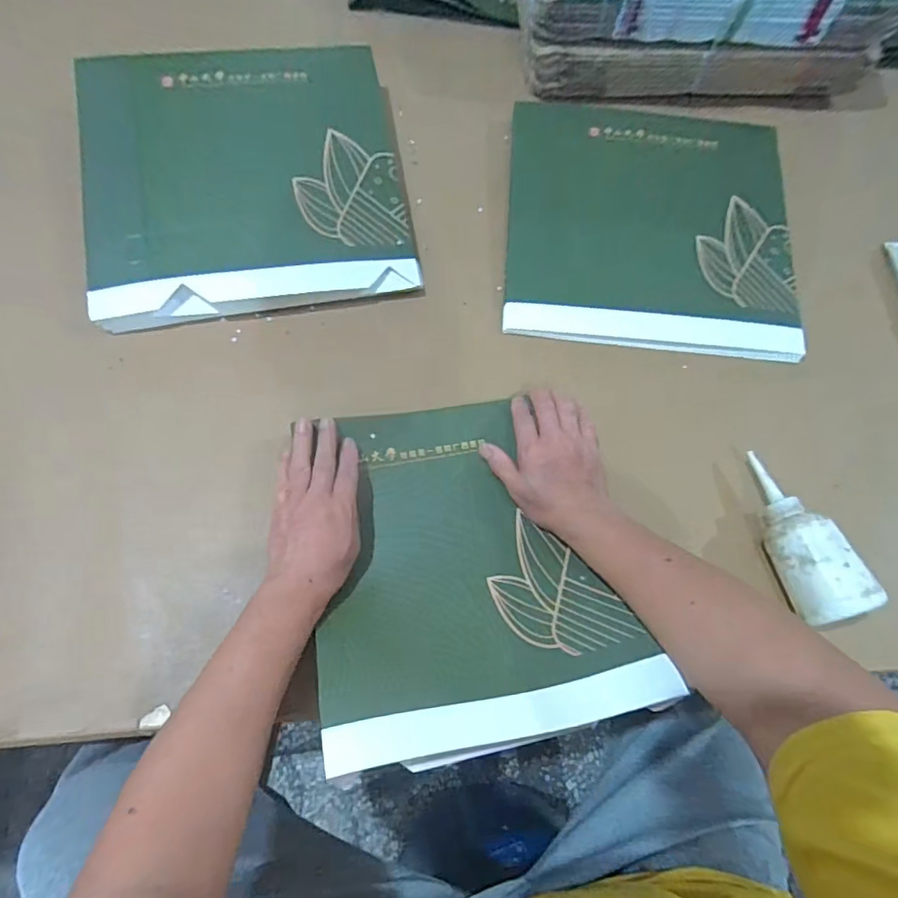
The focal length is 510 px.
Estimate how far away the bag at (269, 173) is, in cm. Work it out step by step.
Endpoints: (81, 188), (406, 190)
Physical size ≈ 35.2 cm
Size in pixels = √((406 - 81)² + (190 - 188)²) = 325 px
Distance from the camera = focal length × physical size / size in pixels = 510 × 35.2 / 325 = 55.2 cm
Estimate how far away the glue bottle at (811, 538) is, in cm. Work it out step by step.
Endpoints: (747, 452), (867, 614)
Physical size ≈ 18.2 cm
Size in pixels = √((867 - 747)² + (614 - 452)²) = 202 px
Distance from the camera = focal length × physical size / size in pixels = 510 × 18.2 / 202 = 46.0 cm
